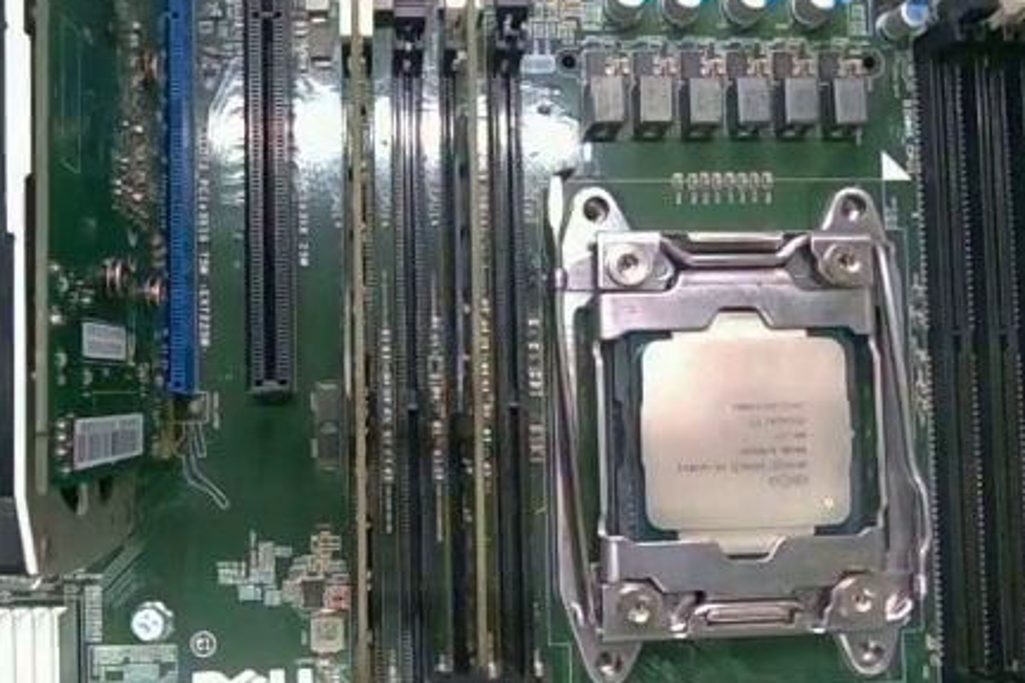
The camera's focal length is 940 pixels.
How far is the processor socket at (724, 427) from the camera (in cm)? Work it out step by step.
Real span ≈ 7.4 cm
Edge pixels: (559, 433), (912, 421)
Span in the image = √((912 - 559)² + (433 - 421)²) = 353 px
Depth = focal length × real span / span in the image = 940 × 7.4 / 353 = 19.7 cm
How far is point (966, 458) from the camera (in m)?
0.197
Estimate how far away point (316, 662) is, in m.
0.191
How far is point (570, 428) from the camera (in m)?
0.194
